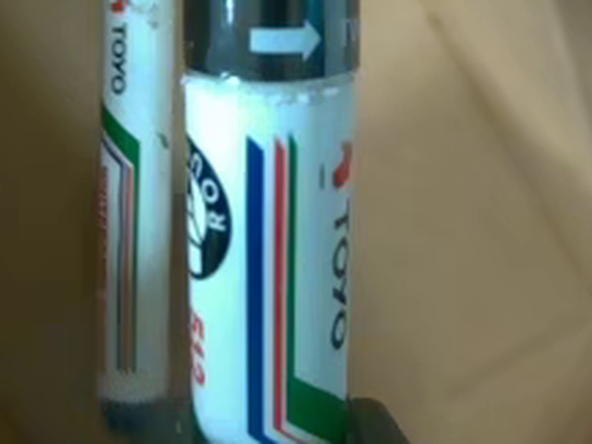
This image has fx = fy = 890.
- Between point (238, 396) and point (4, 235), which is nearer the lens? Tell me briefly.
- The nearer to the camera, of point (4, 235) and point (238, 396), is point (238, 396).
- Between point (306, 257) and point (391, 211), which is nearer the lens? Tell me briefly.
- The nearer to the camera, of point (391, 211) and point (306, 257), is point (306, 257).
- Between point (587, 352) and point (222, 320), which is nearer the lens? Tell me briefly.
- The nearer to the camera, of point (222, 320) and point (587, 352), is point (222, 320).
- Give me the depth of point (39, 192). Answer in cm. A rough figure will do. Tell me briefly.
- The z-distance from the camera to point (39, 192) is 20 centimetres.
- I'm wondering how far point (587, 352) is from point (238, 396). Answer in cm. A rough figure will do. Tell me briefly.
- The distance separating point (238, 396) and point (587, 352) is roughly 15 centimetres.
